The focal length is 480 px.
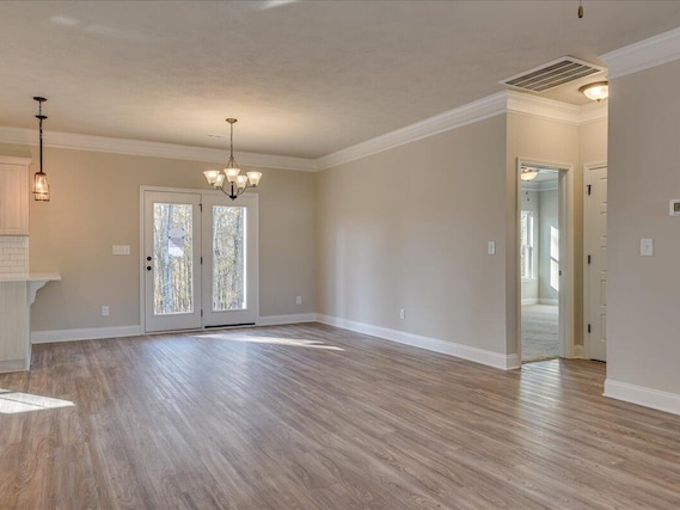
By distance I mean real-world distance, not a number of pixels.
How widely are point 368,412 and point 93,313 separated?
16.0 ft

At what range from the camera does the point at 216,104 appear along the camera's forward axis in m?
5.17

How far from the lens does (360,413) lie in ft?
12.0

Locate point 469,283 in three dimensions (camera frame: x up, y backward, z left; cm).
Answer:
(-33, -544, -146)

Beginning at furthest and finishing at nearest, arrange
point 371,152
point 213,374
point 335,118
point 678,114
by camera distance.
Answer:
point 371,152 > point 335,118 > point 213,374 > point 678,114

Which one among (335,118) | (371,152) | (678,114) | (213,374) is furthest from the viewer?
(371,152)

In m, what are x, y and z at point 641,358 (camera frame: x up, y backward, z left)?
(-0.83, -3.88, -2.41)

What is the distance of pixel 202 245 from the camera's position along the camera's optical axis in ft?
24.6

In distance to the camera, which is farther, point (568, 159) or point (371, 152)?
point (371, 152)

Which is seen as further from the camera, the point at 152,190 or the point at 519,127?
the point at 152,190

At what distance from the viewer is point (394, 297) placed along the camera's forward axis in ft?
21.7

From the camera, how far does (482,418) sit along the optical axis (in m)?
3.56

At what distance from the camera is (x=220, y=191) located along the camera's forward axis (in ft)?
25.1

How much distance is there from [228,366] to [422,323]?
248cm

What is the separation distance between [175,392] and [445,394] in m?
2.36

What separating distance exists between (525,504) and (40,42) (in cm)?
446

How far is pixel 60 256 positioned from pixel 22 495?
485 centimetres

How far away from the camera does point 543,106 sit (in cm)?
527

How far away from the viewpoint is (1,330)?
4.80 metres

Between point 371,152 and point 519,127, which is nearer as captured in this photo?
point 519,127

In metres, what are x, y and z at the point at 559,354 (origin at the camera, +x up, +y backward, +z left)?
(-1.18, -5.74, -2.61)

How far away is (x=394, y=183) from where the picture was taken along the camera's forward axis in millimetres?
6602

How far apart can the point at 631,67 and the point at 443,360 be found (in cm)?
332
